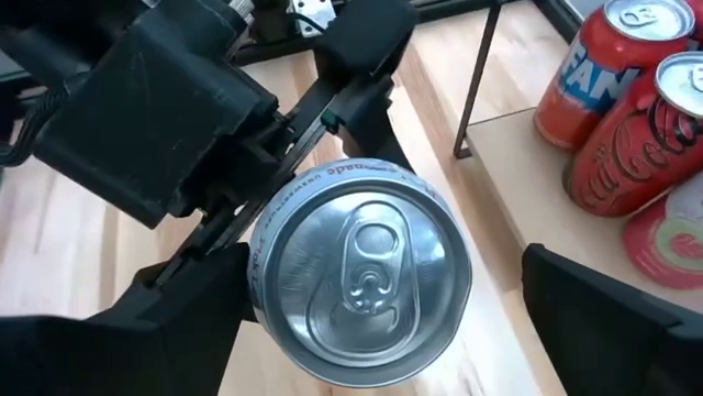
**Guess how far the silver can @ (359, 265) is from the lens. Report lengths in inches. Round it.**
3 inches

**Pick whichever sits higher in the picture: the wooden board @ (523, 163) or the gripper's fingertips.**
the wooden board @ (523, 163)

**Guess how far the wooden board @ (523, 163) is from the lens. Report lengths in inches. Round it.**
13 inches

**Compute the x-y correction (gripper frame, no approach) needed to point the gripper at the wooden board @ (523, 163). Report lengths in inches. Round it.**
right by 6 inches, down by 1 inch

